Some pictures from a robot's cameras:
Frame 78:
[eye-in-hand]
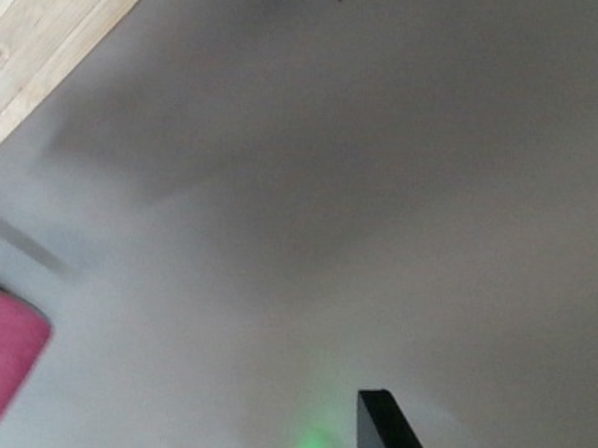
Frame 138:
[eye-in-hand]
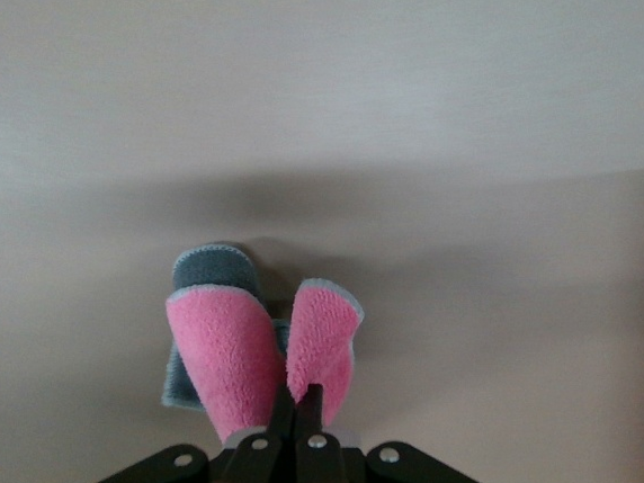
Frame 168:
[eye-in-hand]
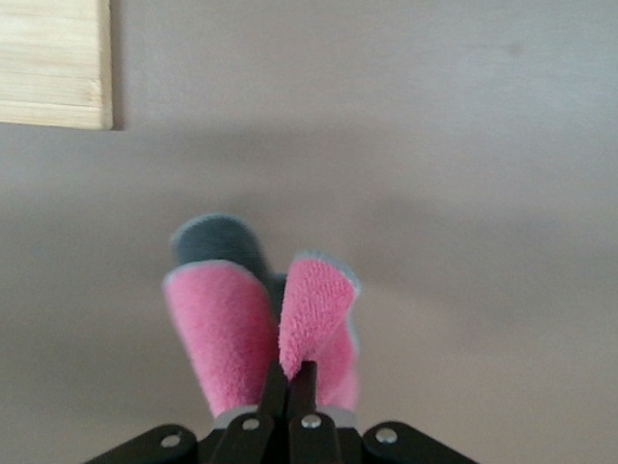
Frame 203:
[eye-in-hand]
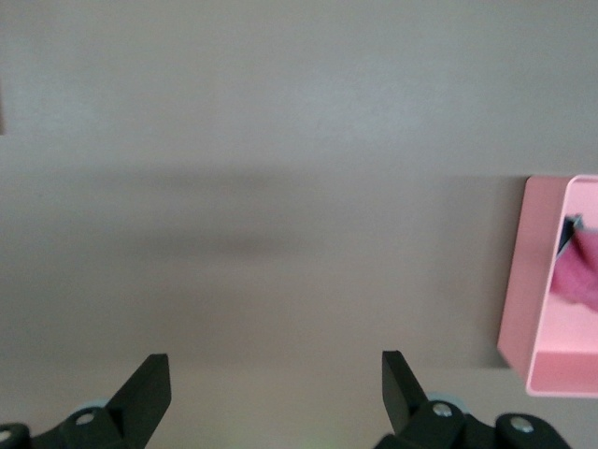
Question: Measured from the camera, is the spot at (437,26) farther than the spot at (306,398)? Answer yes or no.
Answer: No

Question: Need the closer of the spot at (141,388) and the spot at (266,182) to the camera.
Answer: The spot at (141,388)

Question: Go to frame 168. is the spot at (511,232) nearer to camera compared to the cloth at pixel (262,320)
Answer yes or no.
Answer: No

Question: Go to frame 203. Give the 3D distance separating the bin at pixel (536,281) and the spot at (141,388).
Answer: ~55.4 centimeters

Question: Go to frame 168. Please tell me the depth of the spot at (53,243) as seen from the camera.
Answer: ~43.1 centimeters

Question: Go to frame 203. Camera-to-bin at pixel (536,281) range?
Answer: ~51.4 centimeters

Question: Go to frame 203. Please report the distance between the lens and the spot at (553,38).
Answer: ~51.0 centimeters

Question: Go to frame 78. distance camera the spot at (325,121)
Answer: ~46.8 centimeters

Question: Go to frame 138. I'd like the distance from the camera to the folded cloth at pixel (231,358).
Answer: ~17.1 centimeters

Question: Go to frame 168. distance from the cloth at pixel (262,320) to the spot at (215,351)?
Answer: ~2.2 centimeters

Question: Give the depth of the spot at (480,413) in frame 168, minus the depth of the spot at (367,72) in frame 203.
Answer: -10.8 centimeters

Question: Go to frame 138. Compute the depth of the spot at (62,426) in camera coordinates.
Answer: ~29.1 centimeters

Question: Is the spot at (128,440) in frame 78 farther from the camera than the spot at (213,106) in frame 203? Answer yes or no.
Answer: Yes

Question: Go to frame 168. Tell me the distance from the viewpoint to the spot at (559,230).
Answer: ~35.9 centimeters

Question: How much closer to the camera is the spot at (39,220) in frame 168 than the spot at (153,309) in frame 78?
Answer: 28.6 centimeters

